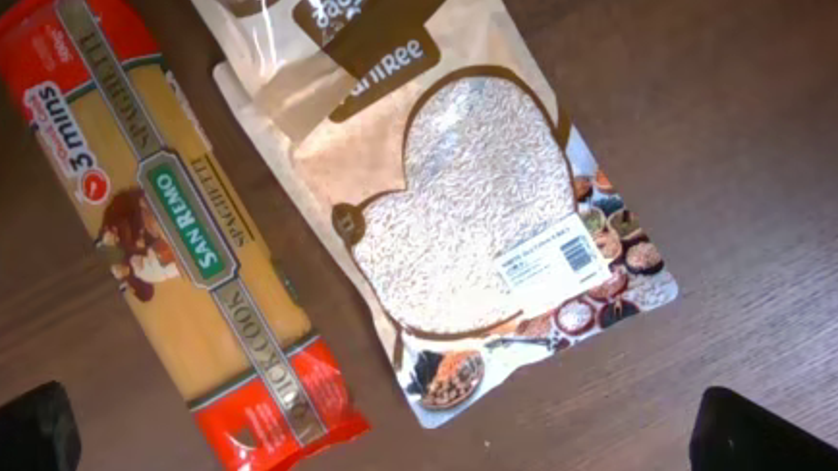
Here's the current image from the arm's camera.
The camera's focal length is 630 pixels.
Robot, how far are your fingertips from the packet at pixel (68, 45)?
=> 32.3cm
